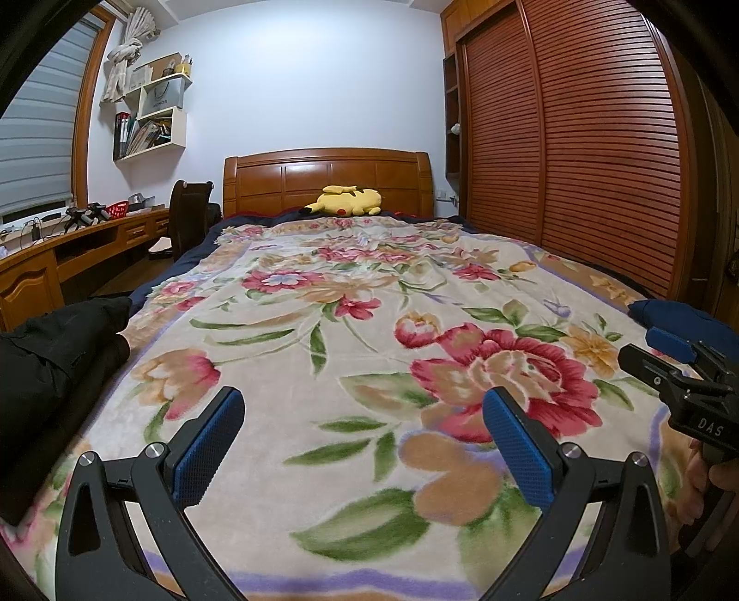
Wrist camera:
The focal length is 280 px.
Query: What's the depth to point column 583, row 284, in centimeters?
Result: 59.2 cm
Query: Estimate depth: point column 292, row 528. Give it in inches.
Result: 6.4 in
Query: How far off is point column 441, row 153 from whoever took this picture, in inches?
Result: 72.4 in
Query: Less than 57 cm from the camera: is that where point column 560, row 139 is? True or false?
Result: false
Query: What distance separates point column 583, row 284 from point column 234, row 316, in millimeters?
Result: 832 mm
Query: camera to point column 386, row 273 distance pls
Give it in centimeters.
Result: 73.2 cm
